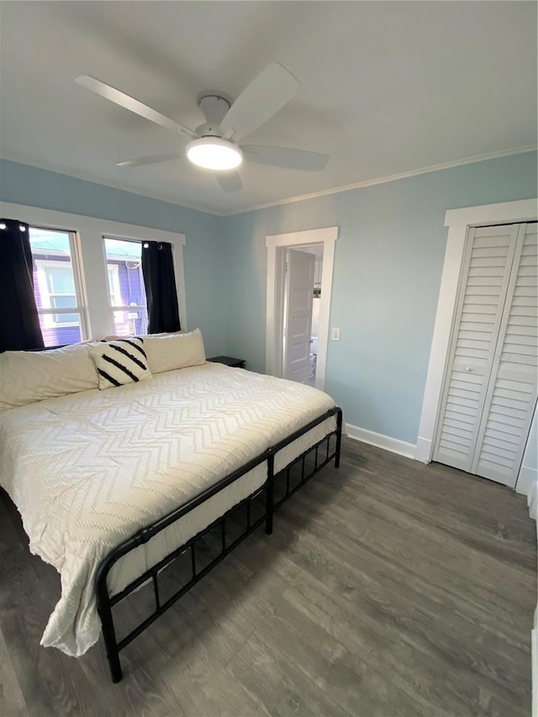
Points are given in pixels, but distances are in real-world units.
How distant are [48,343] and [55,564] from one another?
2.17 meters

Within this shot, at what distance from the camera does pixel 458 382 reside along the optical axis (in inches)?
96.0

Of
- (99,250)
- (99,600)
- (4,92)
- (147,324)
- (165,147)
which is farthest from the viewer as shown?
(147,324)

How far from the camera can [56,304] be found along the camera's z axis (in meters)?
2.65

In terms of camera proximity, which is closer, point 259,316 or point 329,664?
point 329,664

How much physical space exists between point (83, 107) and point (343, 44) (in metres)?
1.39

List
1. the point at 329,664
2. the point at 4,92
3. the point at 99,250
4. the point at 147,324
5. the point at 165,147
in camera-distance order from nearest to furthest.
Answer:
the point at 329,664
the point at 4,92
the point at 165,147
the point at 99,250
the point at 147,324

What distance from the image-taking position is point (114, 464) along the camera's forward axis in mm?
1324

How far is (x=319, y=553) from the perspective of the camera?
1711 millimetres

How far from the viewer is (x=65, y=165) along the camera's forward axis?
7.72ft

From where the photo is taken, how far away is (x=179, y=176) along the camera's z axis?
2.53 m

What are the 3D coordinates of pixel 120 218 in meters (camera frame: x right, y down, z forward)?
(-1.48, -1.39, 2.88)

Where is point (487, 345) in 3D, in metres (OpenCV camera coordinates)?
(1.71, -0.10, 2.27)

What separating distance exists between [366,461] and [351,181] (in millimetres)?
2543

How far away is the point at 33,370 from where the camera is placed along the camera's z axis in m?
2.08

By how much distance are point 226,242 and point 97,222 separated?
1569 mm

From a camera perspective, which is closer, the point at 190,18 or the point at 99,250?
the point at 190,18

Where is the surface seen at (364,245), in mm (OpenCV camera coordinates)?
(896, -1058, 2713)

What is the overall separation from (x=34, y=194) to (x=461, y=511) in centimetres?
411

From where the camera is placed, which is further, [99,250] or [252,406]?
[99,250]

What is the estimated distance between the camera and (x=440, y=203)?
2.29 metres

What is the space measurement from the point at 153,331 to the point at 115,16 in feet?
8.36

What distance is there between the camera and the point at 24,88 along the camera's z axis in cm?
145
